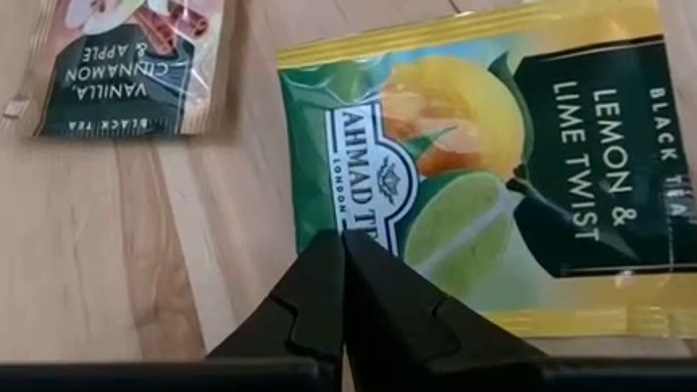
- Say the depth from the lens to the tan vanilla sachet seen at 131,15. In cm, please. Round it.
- 12 centimetres
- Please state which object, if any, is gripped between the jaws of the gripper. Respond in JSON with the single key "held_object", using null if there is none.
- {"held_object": null}
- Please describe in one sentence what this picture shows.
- The picture shows two tea sachets lying on a light wooden surface, with the black jaws of a gripper visible at the bottom of the view.
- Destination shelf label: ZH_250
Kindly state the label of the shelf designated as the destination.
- The destination shelf label is ZH_250.
